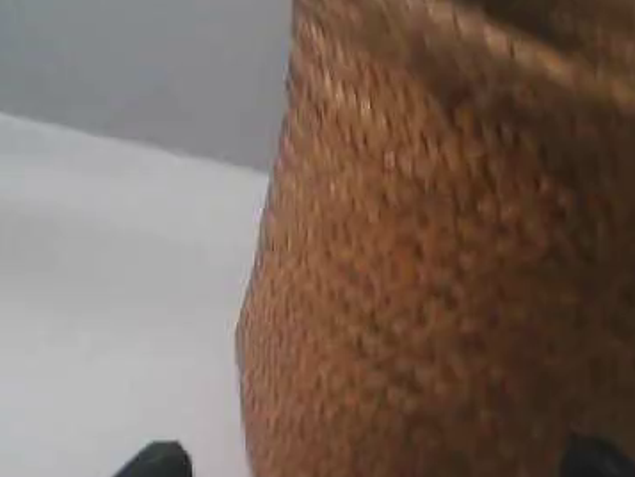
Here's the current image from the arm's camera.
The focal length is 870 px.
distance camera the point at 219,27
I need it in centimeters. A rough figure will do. About 89 centimeters from the camera.
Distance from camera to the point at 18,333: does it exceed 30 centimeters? yes
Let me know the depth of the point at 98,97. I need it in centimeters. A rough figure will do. It's 91 centimeters away.
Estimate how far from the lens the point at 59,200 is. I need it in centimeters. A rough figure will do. Close to 61 centimeters.
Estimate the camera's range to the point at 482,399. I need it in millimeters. 296 millimeters or so.
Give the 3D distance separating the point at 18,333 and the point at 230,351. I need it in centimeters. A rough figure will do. My estimate is 11 centimeters.
